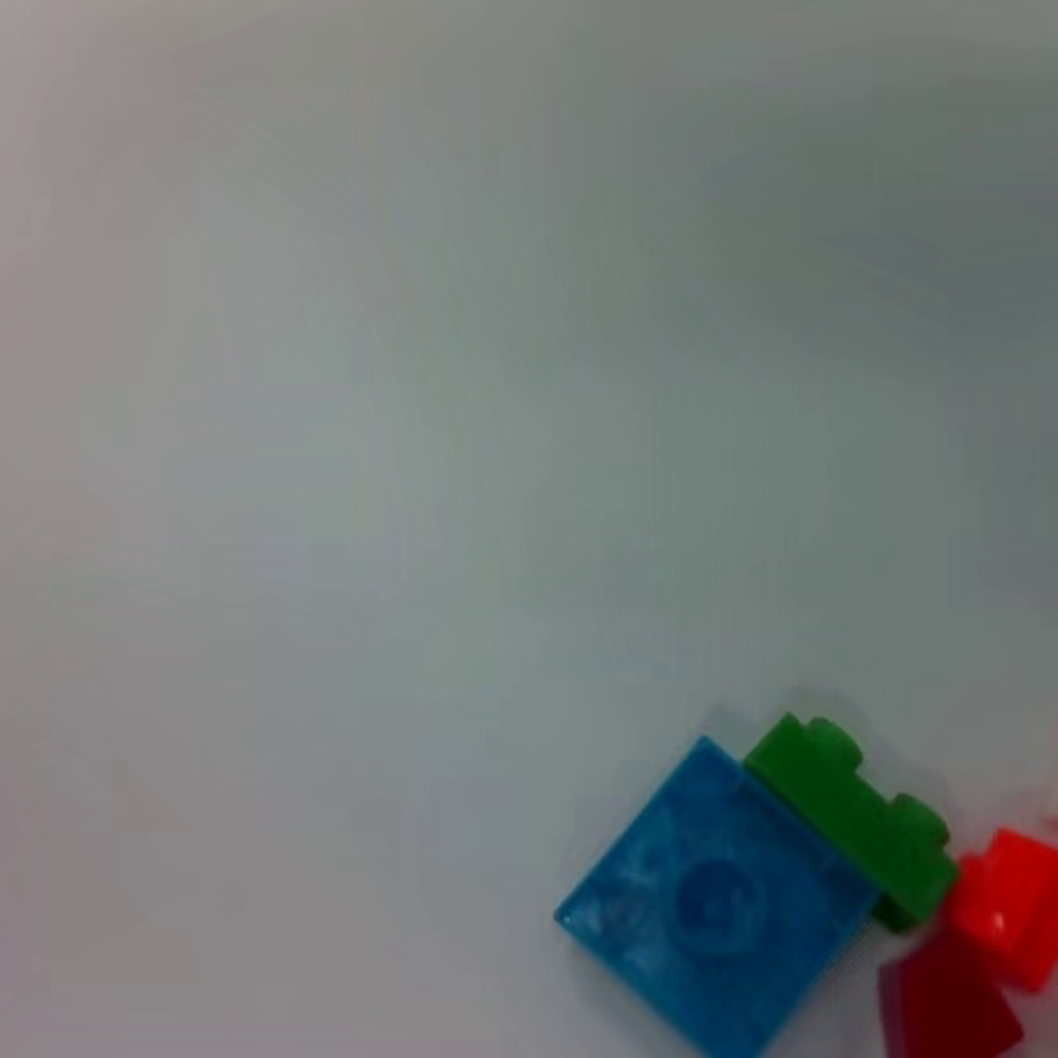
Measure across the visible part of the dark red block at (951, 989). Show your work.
Real size ≈ 1.6 cm
Endpoints: (879, 989), (1000, 989)
Size in the image = 1000 - 879 = 121 px
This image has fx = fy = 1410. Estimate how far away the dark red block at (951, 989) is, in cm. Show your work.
Distance from the camera = focal length * real size / size in the image = 1410 * 1.6 / 121 = 18.6 cm
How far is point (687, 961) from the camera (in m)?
0.19
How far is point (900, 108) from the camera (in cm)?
25.0
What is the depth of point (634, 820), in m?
0.20
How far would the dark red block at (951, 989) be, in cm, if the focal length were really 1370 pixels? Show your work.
Distance from the camera = focal length * real size / size in the image = 1370 * 1.6 / 121 = 18.1 cm
